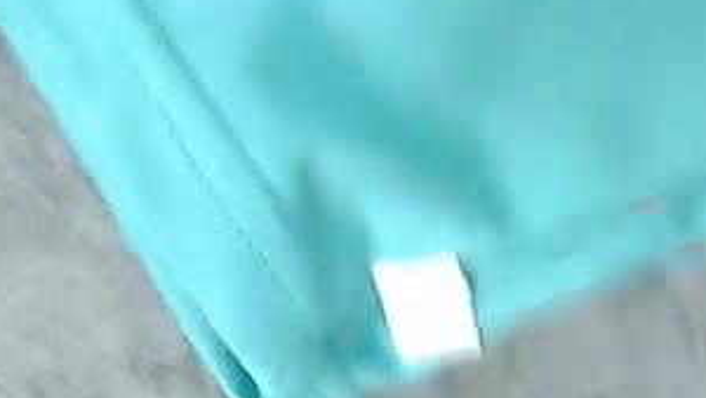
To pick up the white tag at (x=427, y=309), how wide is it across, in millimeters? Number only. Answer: 15
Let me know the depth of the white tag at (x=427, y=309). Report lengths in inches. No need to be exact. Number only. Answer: 7
